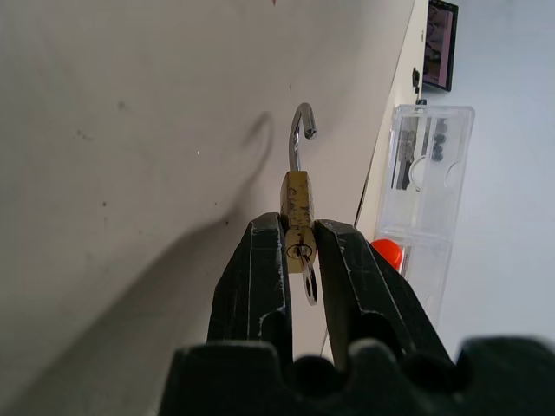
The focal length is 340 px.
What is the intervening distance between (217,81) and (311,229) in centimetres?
5.0

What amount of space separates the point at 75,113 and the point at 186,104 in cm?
3.0

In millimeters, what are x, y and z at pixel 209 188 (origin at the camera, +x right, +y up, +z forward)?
(-18, 5, 97)

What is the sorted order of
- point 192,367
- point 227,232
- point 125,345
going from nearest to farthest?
point 192,367 → point 125,345 → point 227,232

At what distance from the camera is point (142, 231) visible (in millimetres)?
76

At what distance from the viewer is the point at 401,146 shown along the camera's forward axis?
0.442m

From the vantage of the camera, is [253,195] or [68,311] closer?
[68,311]

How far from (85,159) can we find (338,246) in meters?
0.055

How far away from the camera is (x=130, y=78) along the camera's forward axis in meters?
0.068

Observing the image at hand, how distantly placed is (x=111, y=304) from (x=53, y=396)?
1.8 centimetres

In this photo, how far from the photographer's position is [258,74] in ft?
0.373

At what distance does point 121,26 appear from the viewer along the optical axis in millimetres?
65

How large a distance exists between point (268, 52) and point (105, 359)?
0.102 m

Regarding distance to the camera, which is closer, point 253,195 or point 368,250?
point 368,250

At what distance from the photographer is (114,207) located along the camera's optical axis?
6.9 cm

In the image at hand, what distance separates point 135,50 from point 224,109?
1.33 inches

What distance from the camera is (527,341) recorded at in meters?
0.055

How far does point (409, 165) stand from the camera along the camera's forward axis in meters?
0.440

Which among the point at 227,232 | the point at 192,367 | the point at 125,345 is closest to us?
the point at 192,367

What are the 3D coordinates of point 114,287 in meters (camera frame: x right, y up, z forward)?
(-0.033, -0.017, 0.071)

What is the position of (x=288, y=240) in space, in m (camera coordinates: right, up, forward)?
(0.004, -0.010, 0.101)

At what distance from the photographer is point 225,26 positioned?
9.4cm

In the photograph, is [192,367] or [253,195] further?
[253,195]
